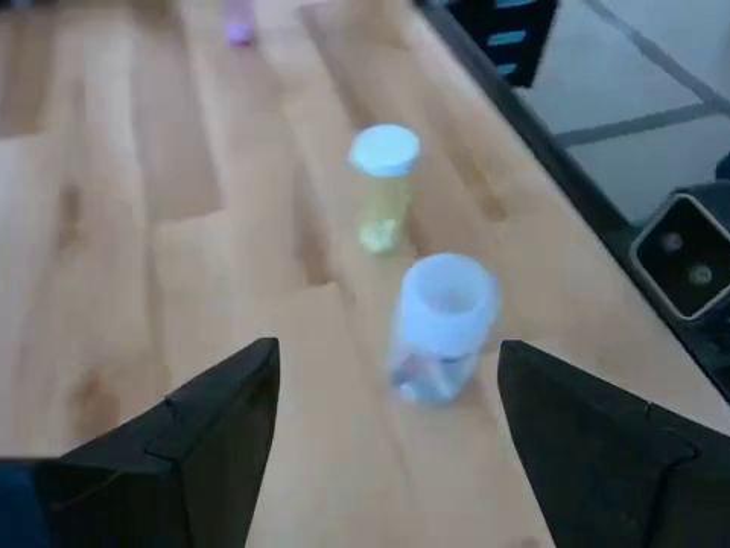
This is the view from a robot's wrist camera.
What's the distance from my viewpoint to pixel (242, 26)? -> Approximately 36.1 cm.
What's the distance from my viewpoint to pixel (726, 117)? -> Approximately 174.2 cm.
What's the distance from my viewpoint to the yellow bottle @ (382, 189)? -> Approximately 21.4 cm.
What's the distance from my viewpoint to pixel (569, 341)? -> Approximately 22.3 cm.
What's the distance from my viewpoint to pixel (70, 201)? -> Approximately 26.9 cm.
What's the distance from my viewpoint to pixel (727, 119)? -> Approximately 173.7 cm.
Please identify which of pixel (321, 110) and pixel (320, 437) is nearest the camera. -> Pixel (320, 437).
